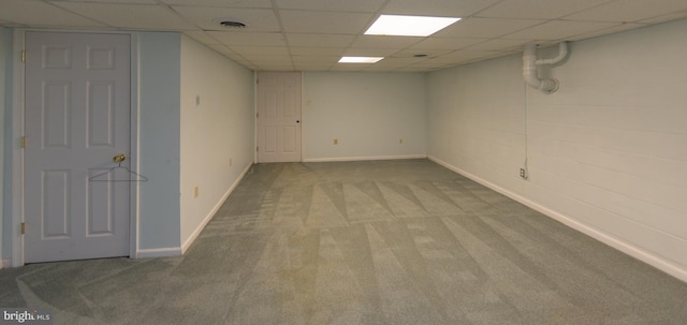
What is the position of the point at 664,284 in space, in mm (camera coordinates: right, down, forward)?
(2311, 880, 2604)

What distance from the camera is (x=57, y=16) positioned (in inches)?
99.5

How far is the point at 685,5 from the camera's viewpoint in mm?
2340

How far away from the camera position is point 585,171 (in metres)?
3.65

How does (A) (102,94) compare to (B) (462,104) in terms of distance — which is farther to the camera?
(B) (462,104)

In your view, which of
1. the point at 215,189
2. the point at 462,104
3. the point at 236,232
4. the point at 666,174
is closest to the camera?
the point at 666,174

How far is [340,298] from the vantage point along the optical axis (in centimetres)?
242

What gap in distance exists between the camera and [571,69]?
377cm

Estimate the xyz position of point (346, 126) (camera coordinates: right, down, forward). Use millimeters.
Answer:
(60, -811, 8047)

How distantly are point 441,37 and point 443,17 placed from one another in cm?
85

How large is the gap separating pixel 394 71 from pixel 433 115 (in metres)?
1.33

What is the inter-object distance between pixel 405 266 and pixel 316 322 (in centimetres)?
100

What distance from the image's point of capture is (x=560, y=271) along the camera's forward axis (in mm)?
2785

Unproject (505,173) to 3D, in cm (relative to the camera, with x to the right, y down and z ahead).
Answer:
(229, 15, 513)

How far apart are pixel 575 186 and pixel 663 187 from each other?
0.92 m

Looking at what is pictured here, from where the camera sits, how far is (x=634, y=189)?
3.12 meters

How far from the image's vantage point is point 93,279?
8.95 ft

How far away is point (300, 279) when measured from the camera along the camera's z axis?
8.86 feet

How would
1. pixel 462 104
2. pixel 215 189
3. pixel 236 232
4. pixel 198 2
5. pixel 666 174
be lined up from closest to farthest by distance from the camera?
pixel 198 2
pixel 666 174
pixel 236 232
pixel 215 189
pixel 462 104

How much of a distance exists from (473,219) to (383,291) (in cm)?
198

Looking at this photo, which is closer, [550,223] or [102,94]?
[102,94]

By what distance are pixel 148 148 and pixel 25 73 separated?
3.54ft

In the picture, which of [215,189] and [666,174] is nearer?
[666,174]
